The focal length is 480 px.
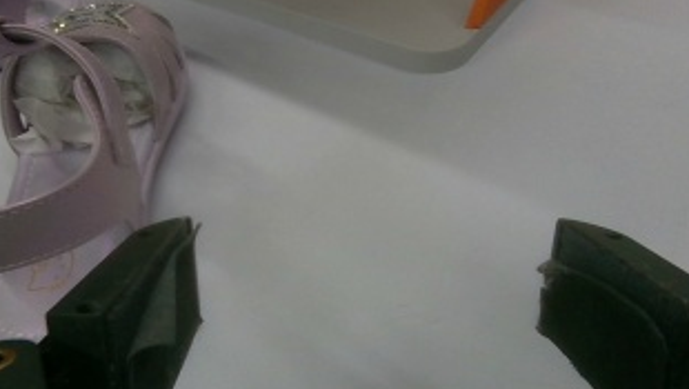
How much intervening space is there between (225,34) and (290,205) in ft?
0.45

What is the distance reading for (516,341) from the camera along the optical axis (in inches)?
5.93

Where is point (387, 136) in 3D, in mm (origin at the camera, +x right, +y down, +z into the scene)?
(19, -25, 214)

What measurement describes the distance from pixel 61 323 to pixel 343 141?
0.530 feet

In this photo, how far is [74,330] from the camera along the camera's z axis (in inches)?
2.43

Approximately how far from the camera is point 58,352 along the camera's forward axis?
0.205 feet

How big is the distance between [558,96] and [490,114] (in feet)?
0.12

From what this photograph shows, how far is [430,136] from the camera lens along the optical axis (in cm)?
21.4

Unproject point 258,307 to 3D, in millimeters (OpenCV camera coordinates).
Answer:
(-29, 38, 160)

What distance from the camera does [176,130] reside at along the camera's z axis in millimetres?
222

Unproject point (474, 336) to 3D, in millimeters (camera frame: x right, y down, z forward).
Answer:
(41, 45, 152)

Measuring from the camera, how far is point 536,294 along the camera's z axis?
0.530 feet

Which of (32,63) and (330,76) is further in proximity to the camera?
(330,76)

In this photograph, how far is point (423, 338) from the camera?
0.499 ft

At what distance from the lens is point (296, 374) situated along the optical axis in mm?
145

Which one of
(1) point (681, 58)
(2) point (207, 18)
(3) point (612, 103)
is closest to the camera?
(3) point (612, 103)

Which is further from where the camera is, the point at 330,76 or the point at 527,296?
the point at 330,76

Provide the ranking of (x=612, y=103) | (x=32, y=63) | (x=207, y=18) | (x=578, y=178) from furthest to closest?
(x=207, y=18), (x=612, y=103), (x=578, y=178), (x=32, y=63)

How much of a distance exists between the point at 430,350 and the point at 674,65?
19.7 centimetres

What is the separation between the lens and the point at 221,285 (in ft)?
0.55

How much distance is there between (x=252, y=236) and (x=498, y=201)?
0.10 meters

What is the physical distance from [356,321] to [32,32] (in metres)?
0.13

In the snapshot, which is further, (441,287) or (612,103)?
(612,103)
